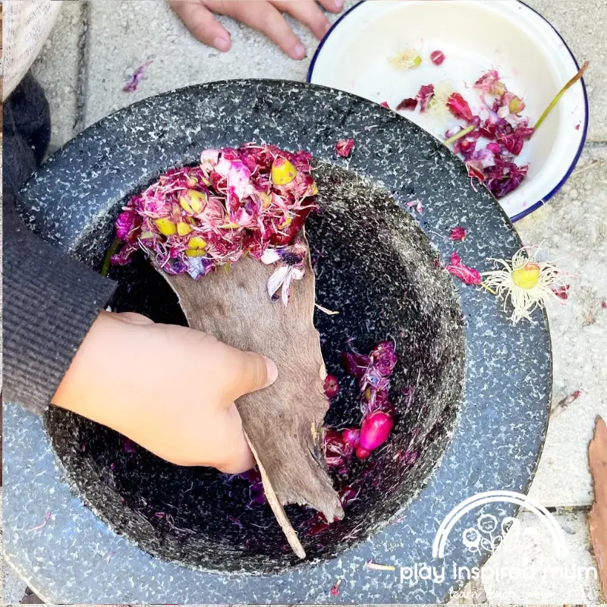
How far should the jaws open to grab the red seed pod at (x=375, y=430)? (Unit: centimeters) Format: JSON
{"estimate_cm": 1.1}
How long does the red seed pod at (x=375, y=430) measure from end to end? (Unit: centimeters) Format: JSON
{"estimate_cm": 1.9}
